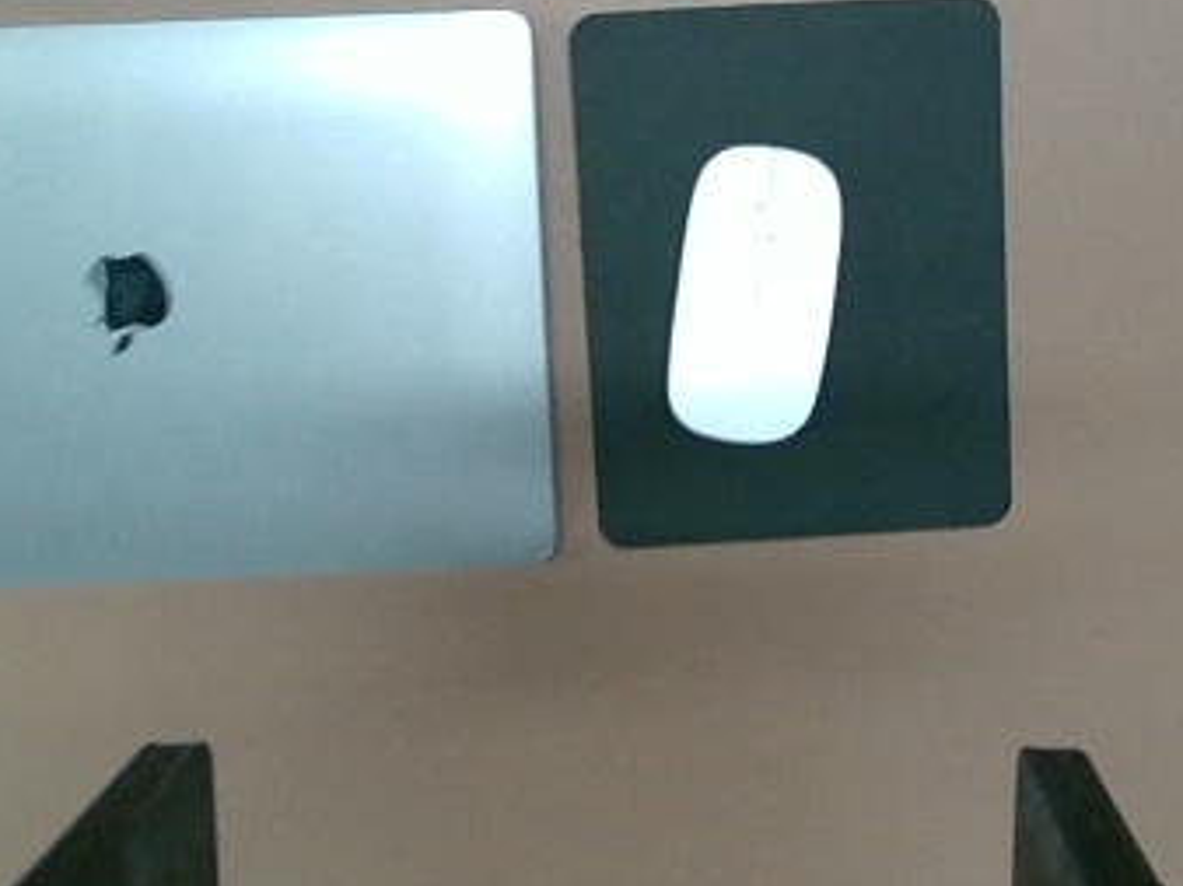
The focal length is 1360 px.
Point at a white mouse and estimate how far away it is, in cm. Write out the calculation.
Pixel: (757, 267)
Edges: (738, 444), (771, 148)
Apparent span = √((771 - 738)² + (444 - 148)²) = 298 px
Physical span ≈ 11.5 cm
Depth = focal length · physical span / apparent span = 1360 · 11.5 / 298 = 52.5 cm
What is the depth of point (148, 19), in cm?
50.2
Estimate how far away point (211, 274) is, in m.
0.507
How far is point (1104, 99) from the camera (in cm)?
52.1
